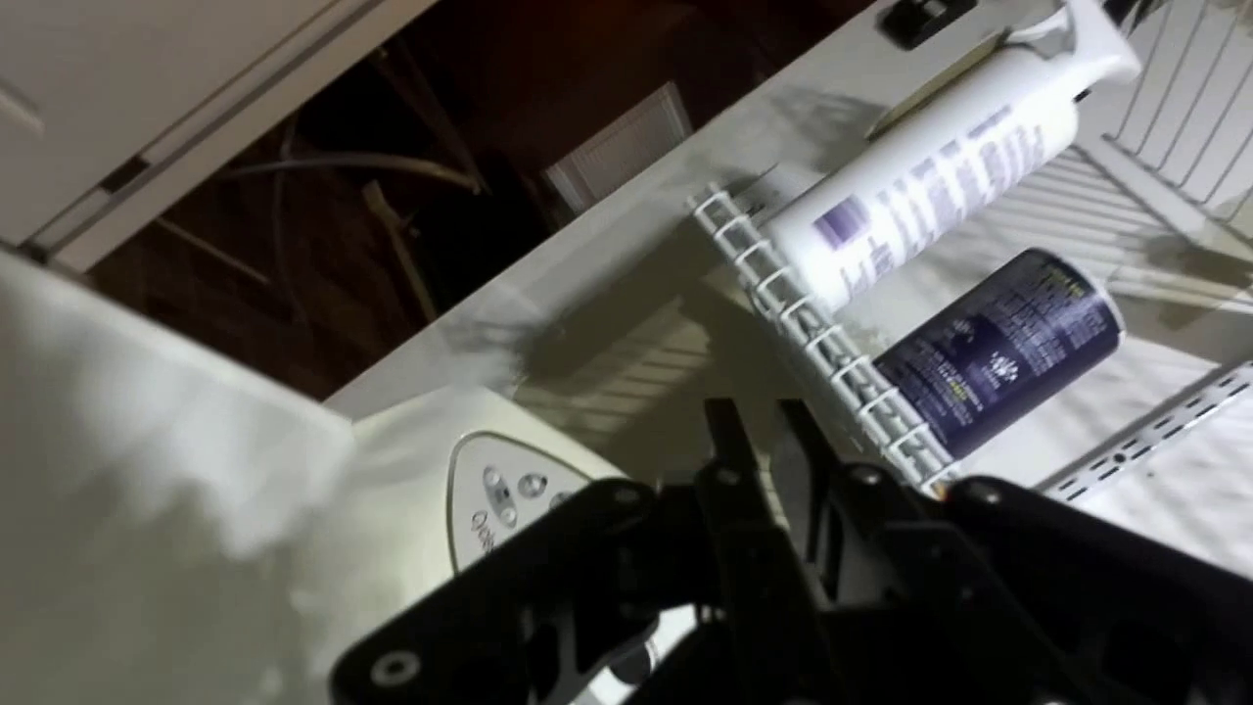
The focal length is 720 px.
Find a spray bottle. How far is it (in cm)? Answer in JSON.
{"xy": [994, 125], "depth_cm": 46.4}
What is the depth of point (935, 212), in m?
0.480
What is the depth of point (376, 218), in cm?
388.6
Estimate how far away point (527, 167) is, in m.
3.993
